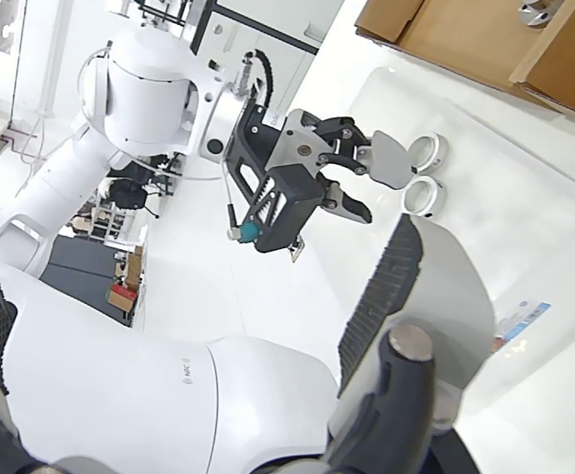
> What's the depth to the spot at pixel (133, 136) in millimeters? Leave out the unit.
359
> From the camera, how far is the spot at pixel (532, 317) in millimeters? Leave out the unit.
361
> Does the spot at pixel (547, 71) lie beyond 700 millimeters of the camera? Write 1 for yes and 0 for no.
0
